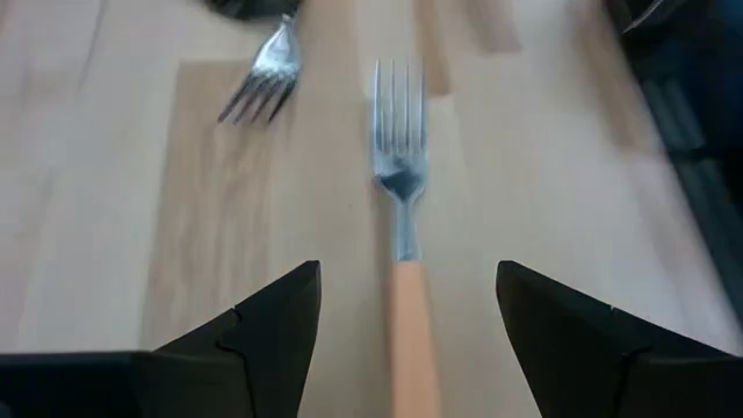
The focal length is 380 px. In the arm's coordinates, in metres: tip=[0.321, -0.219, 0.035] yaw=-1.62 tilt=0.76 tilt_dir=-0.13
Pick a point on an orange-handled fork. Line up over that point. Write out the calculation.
Orange-handled fork: pixel (403, 250)
Spot straight below the gripper: (395, 300)
Offset right in the picture ~ 0.004 m
Offset up in the picture ~ 0.021 m
Picture right, in the arm's axes = (cos(yaw), sin(yaw)) = (cos(-1.62), sin(-1.62)) = (-0.049, -0.999)
Picture up, in the arm's axes = (-sin(yaw), cos(yaw)) = (0.999, -0.049)
Move = offset right * picture right + offset up * picture up = 0.004 * (-0.049, -0.999) + 0.021 * (0.999, -0.049) = (0.021, -0.005) m
Target = tip + move = (0.321, -0.219) + (0.021, -0.005) = (0.342, -0.224) m
Length of the move = sqrt(0.021**2 + (-0.005)**2) = 0.022 m
Already lined up (within 0.02 m)? 0.022 >= 0.02, so no
